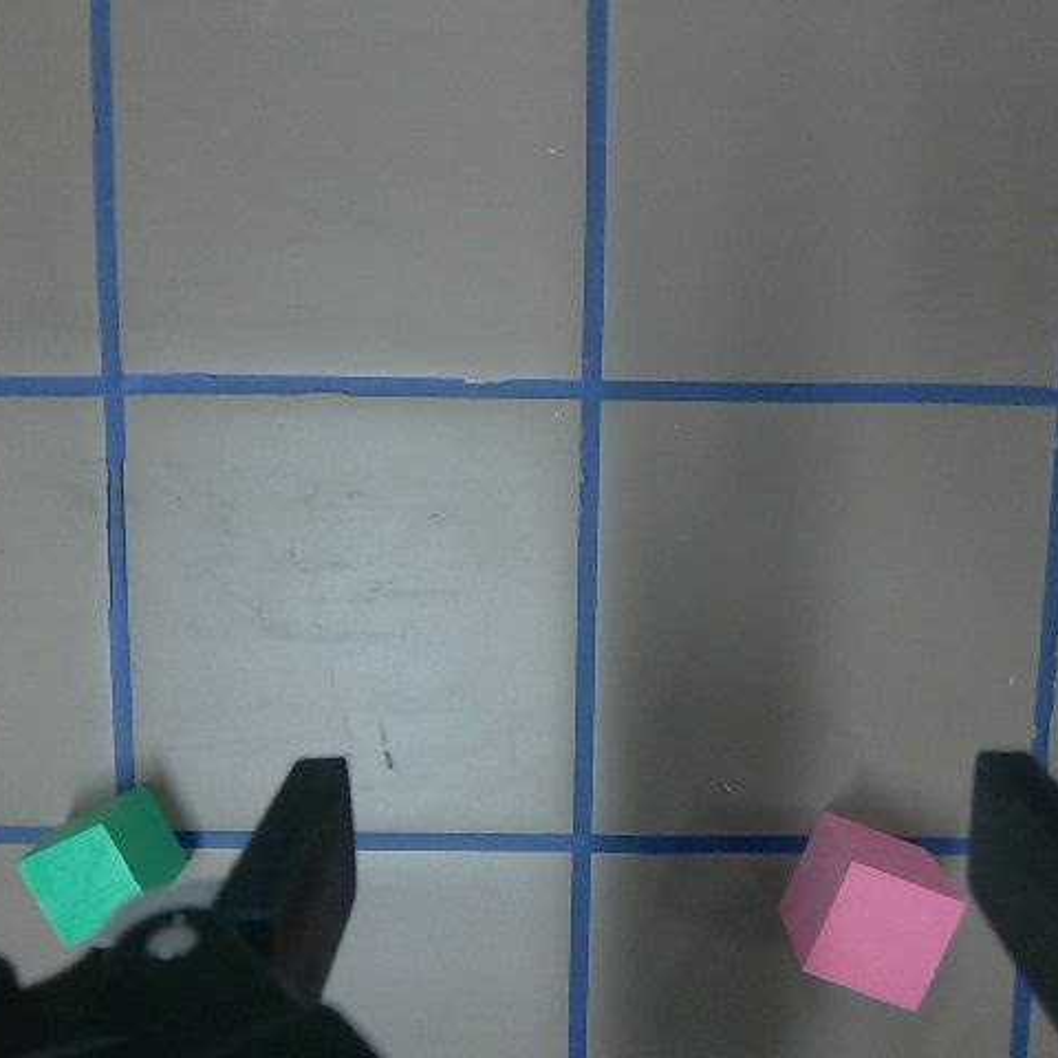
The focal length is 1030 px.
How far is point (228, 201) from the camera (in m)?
0.499
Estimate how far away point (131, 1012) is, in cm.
8.9
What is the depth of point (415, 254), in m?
0.503
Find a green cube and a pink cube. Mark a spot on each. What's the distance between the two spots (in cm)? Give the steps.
Green cube: pixel (115, 854), depth ~ 48.4 cm
Pink cube: pixel (869, 909), depth ~ 48.0 cm
Difference in the image plane ~ 35.4 cm
Depth difference = 48.4 - 48.0 = 0.4 cm
Straight-line distance = sqrt(difference in the image plane**2 + depth difference**2) = sqrt(35.4**2 + 0.4**2) = 35.4 cm
